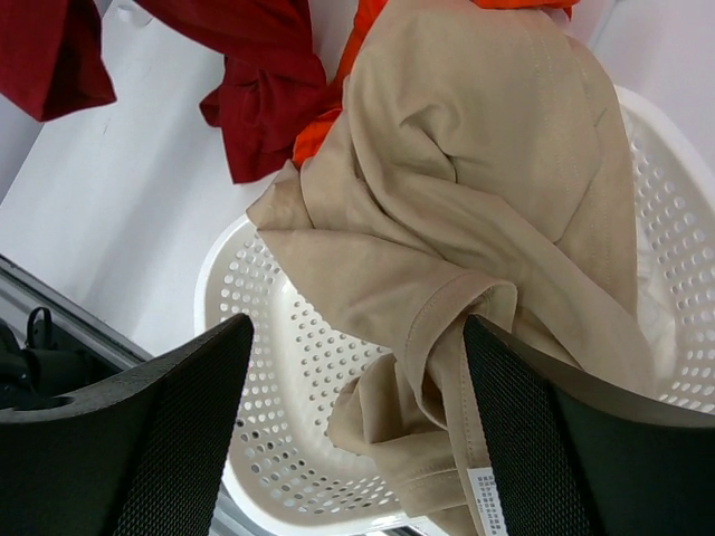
Which way — right or left — should the gripper move to back off from the beige shirt near (465, 189)? Left.
State whether the white basket near (298, 486) appears to the left or right of the gripper in the photo. Left.
In the picture, does the path from the white basket near (298, 486) to the beige shirt near (465, 189) go down or up? Up.
Is advancing the gripper 0.06 m too little to take its fingertips up to the beige shirt near (465, 189)? Yep.
